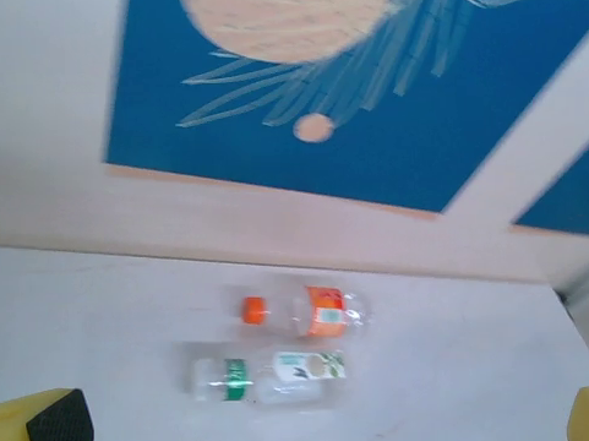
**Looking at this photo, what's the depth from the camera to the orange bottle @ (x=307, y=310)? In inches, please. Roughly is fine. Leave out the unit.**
21

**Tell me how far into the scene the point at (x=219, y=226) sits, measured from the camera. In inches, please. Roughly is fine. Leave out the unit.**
22

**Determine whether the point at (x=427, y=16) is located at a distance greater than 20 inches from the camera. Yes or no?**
No

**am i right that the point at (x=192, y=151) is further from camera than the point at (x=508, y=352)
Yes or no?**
No

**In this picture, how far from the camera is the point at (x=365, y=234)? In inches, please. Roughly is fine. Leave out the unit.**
25

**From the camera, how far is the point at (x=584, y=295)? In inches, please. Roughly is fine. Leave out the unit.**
33

